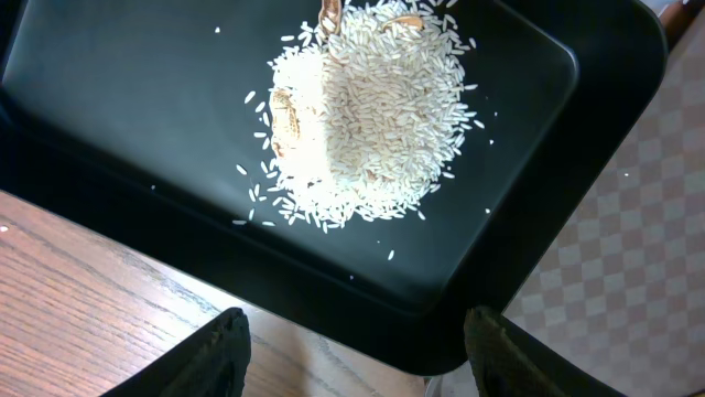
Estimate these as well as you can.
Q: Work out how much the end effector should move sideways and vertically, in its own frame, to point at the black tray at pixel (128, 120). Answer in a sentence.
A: Go 11.2 cm left and 3.0 cm up.
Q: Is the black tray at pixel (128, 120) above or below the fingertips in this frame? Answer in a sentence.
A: In the frame, the black tray at pixel (128, 120) is above the fingertips.
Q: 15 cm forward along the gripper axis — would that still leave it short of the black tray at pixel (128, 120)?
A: no
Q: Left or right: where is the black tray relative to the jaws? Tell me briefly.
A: left
